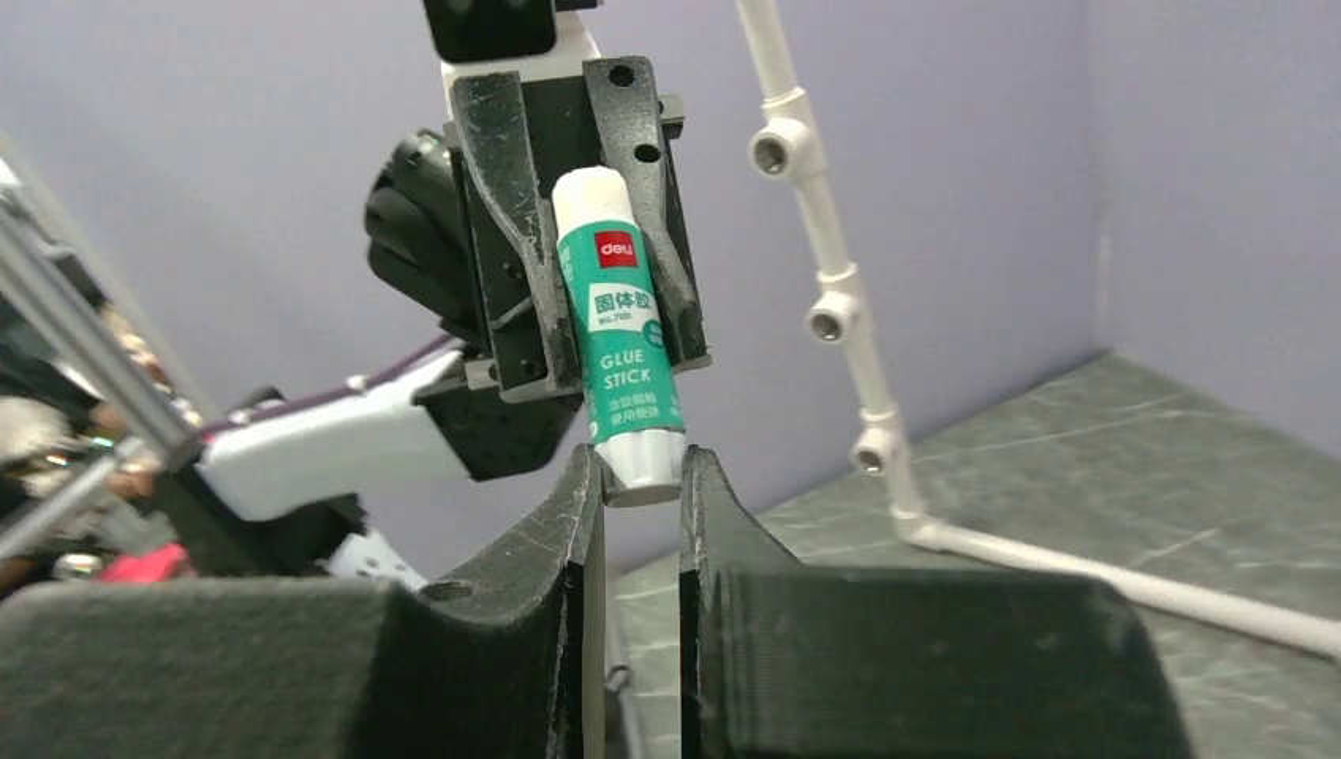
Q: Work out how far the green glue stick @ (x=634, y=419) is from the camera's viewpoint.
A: 13.6 cm
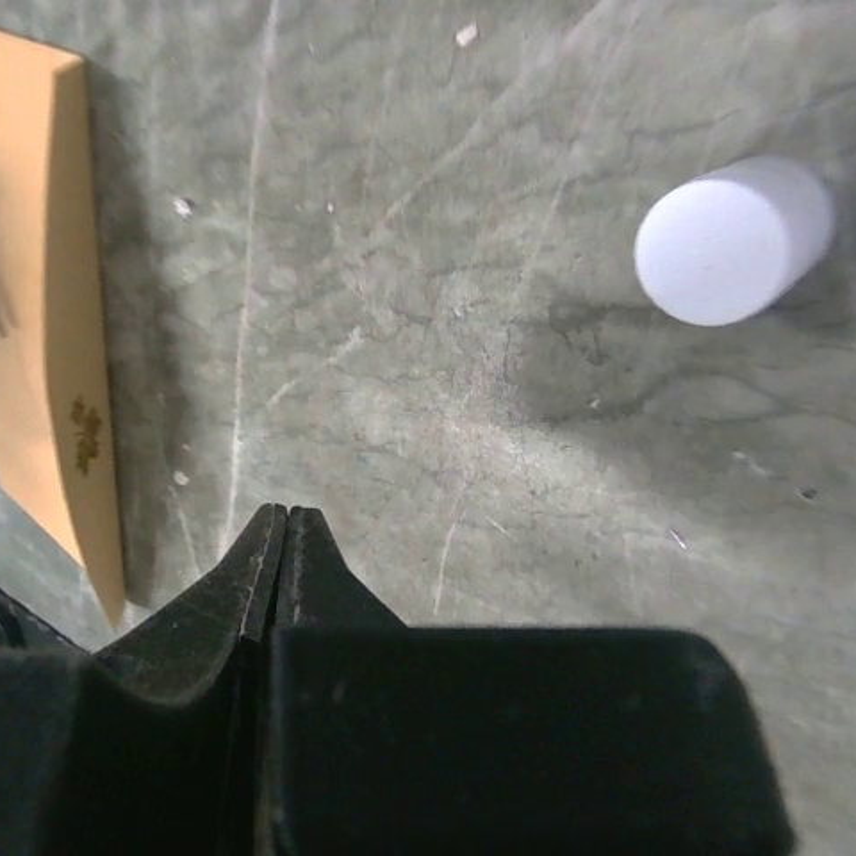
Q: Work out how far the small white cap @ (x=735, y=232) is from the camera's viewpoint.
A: 9.8 cm
